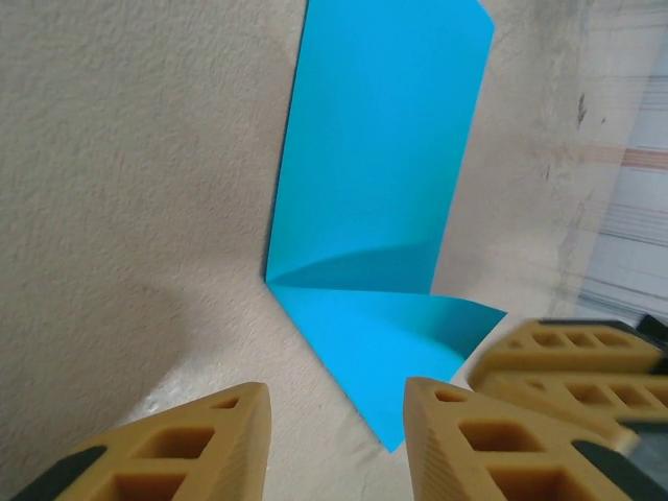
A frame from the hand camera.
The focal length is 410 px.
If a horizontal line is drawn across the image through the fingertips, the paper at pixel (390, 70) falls above it.
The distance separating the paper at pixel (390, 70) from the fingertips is 4 inches.
